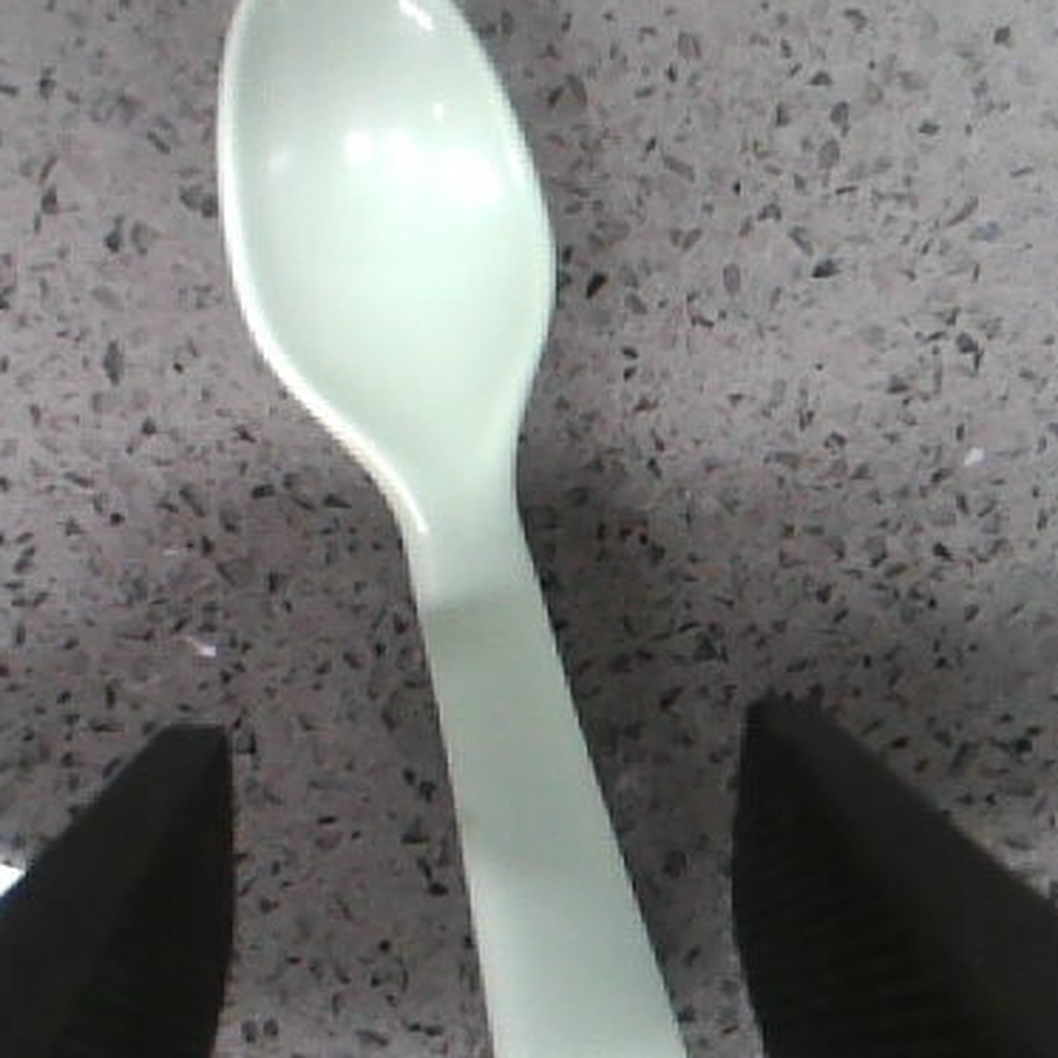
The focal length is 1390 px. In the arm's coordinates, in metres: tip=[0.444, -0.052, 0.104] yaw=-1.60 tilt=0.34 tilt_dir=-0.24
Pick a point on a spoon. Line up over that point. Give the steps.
Spoon: pixel (381, 194)
Where the gripper would land: (465, 734)
Error right in the picture ≈ -0.009 m
Error up in the picture ≈ 0.055 m
Picture right, in the arm's axes = (cos(yaw), sin(yaw)) = (cos(-1.60), sin(-1.60)) = (-0.029, -1.000)
Picture up, in the arm's axes = (-sin(yaw), cos(yaw)) = (1.000, -0.029)
Move = error right × picture right + error up × picture up = -0.009 × (-0.029, -1.000) + 0.055 × (1.000, -0.029) = (0.055, 0.007) m
Target = tip + move = (0.444, -0.052) + (0.055, 0.007) = (0.499, -0.045) m
Length of the move = √(0.055² + 0.007²) = 0.055 m
Lined up before moving (within 0.02 m)? 0.055 ≥ 0.02, so no
